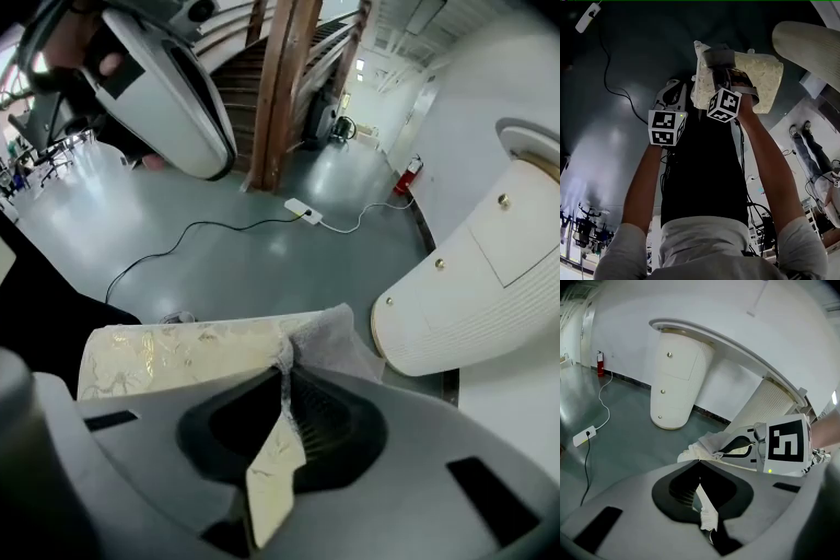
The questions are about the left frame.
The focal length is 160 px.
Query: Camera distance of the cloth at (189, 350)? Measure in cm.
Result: 12.3cm
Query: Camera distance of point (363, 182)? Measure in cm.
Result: 145.4cm
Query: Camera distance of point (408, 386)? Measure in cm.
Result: 49.4cm
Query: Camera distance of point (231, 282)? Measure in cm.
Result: 63.1cm
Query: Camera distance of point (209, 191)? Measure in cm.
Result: 92.5cm
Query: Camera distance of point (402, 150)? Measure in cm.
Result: 185.5cm
